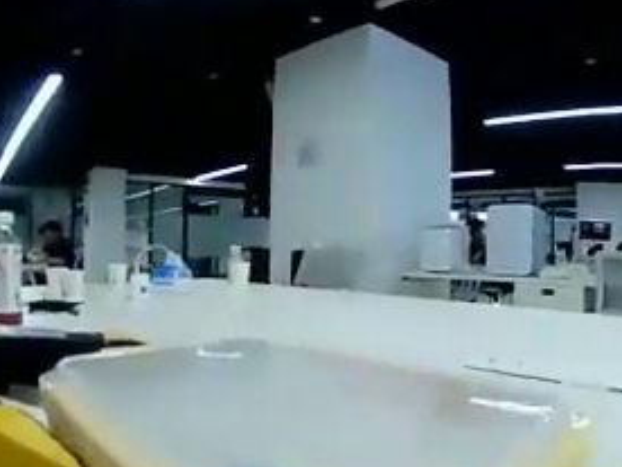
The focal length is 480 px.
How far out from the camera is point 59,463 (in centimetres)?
10.7

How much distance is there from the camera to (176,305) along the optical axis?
3.448ft

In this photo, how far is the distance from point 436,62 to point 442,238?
1.861 meters

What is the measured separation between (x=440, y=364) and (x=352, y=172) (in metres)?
2.924

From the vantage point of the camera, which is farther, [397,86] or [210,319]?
[397,86]

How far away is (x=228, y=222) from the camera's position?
16.873 ft

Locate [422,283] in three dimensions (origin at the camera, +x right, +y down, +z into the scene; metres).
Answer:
(0.720, 0.315, 3.007)

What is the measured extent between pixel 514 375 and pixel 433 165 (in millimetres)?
3442

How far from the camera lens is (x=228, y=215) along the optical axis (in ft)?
16.903

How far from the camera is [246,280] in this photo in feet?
5.828

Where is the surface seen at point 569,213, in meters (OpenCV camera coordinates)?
(3.157, -0.314, 5.256)

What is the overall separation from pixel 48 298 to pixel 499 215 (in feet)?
7.568

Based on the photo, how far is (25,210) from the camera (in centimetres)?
562.0

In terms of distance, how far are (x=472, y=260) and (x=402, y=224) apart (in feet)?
2.094

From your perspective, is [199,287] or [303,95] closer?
[199,287]

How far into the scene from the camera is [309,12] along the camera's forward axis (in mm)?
3440

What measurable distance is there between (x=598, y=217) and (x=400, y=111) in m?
3.400

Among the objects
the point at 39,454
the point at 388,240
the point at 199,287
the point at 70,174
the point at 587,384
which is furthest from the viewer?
the point at 70,174

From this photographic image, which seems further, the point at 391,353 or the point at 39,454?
the point at 391,353

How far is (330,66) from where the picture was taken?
3.593m

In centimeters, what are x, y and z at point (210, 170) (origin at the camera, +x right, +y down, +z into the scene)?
(-111.6, -71.5, 521.9)

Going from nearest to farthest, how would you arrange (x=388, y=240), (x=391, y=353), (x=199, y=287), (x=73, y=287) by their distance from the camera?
(x=391, y=353) < (x=73, y=287) < (x=199, y=287) < (x=388, y=240)

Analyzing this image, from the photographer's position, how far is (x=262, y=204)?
4.369 meters
